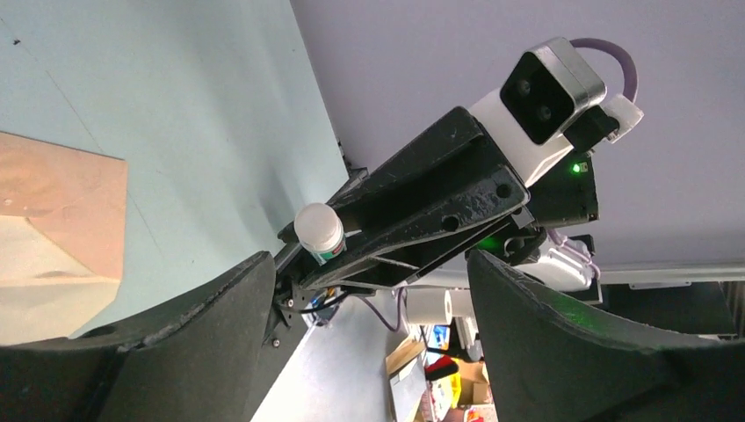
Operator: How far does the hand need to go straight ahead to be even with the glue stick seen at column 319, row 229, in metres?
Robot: 0.012
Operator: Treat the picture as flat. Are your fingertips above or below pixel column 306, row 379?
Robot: above
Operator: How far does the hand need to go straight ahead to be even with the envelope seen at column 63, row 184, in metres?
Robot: 0.135
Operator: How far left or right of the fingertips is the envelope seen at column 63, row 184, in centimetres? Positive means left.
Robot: 25.5
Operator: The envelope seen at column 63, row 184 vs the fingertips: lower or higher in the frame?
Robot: higher
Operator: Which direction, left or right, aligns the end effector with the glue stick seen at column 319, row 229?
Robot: left
